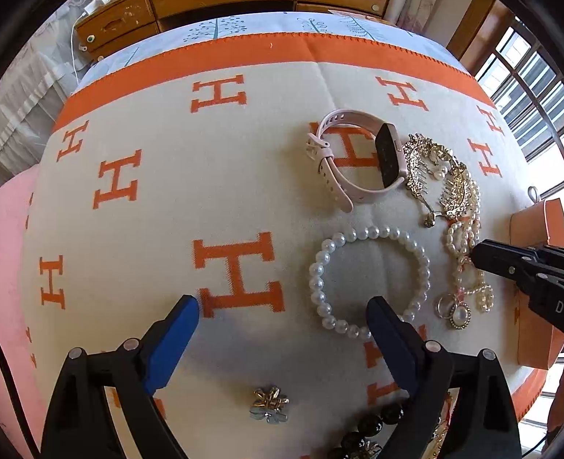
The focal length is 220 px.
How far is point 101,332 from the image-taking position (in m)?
0.103

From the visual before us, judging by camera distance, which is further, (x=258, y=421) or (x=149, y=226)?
(x=149, y=226)

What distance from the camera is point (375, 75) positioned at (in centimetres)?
17.3

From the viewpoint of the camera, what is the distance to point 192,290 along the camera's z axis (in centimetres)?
11.5

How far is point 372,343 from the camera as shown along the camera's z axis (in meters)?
0.110

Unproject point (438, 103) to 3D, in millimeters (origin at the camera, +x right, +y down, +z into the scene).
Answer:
(169, -138, 170)

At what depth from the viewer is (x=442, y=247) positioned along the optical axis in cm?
12.7

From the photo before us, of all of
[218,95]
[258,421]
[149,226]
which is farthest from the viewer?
[218,95]

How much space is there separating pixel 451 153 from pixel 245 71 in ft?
0.623

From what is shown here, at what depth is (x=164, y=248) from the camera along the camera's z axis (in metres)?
0.121

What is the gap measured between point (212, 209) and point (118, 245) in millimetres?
71

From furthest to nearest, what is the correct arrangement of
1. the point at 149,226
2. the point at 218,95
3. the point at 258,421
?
the point at 218,95 → the point at 149,226 → the point at 258,421

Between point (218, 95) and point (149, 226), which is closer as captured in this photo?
point (149, 226)

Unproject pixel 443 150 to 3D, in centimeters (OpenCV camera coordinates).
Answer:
(12.8, -6.4, 13.6)

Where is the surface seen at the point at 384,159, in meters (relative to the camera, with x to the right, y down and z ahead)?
(0.068, -0.047, 0.132)

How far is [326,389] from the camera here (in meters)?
0.102

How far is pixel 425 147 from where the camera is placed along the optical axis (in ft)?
0.466

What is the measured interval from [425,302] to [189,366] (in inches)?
5.89

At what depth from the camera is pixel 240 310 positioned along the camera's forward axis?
0.114m

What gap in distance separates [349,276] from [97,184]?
7.71 inches

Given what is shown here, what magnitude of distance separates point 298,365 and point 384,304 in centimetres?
5.7

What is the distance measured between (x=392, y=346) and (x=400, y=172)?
0.311 feet
